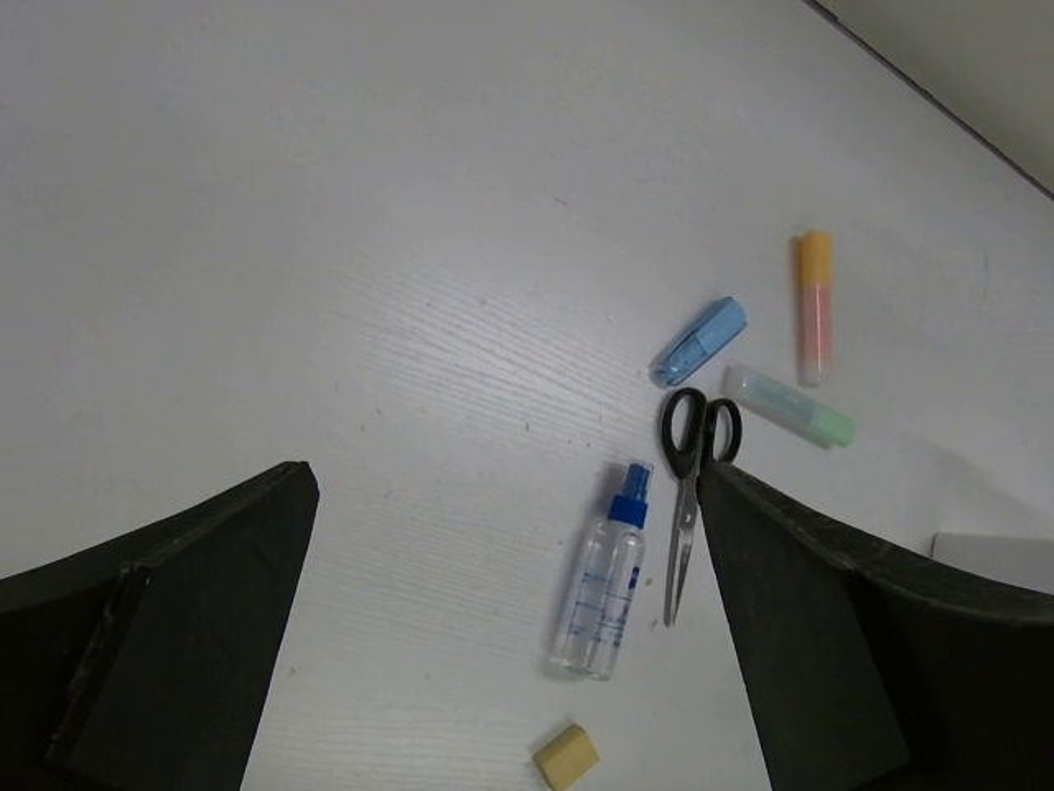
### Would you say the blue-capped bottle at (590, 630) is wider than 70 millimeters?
no

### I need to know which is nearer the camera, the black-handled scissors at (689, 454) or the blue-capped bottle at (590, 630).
blue-capped bottle

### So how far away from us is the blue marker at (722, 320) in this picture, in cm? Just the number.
44.2

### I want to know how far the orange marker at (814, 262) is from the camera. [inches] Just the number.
19.1

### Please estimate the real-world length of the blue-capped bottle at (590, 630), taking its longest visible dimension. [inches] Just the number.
5.0

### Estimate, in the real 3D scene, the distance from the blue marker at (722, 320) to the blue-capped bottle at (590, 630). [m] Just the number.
0.223

